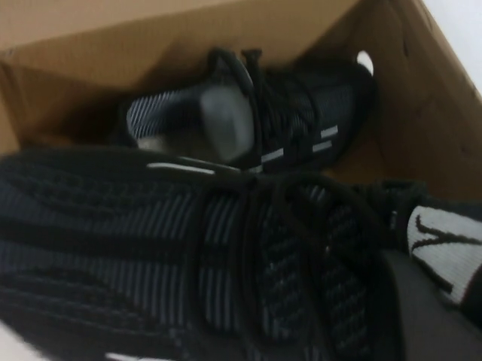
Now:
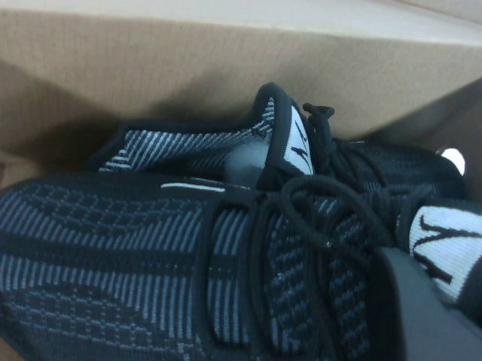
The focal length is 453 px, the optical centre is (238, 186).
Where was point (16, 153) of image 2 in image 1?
[56, 132]
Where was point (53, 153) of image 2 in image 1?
[80, 126]
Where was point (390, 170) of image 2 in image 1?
[312, 80]
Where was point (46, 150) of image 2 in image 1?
[75, 125]
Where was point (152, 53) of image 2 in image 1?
[133, 42]
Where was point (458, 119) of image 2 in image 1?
[360, 29]
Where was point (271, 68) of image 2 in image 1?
[212, 31]
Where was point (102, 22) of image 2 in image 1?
[98, 32]
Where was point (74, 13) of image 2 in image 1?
[82, 31]
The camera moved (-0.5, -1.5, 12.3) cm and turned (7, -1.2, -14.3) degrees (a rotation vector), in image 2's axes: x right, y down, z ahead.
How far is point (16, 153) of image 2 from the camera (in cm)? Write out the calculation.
Same point in image 1: (56, 132)
Lens distortion: small
Without the rotation = (56, 132) rotated by (-7, 1.2, 14.3) degrees = (81, 146)
Shift in x = 81 - 16 = 65 px
Pixels from centre = 81 - 238 = -157 px
Depth = (focal length * move right - pixels from centre * move ahead) / shift = (453 * (-0.5) - (-157) * 12.3) / 65 = (-226.5 - (-1931.1)) / 65 = 1704.6 / 65 = 26.2 cm
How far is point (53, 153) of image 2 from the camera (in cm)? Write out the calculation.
Same point in image 1: (80, 126)
Lens distortion: small
Without the rotation = (80, 126) rotated by (-7, 1.2, 14.3) degrees = (105, 146)
Shift in x = 105 - 53 = 52 px
Pixels from centre = 105 - 238 = -133 px
Depth = (focal length * move right - pixels from centre * move ahead) / shift = (453 * (-0.5) - (-133) * 12.3) / 52 = (-226.5 - (-1635.9)) / 52 = 1409.4 / 52 = 27.1 cm
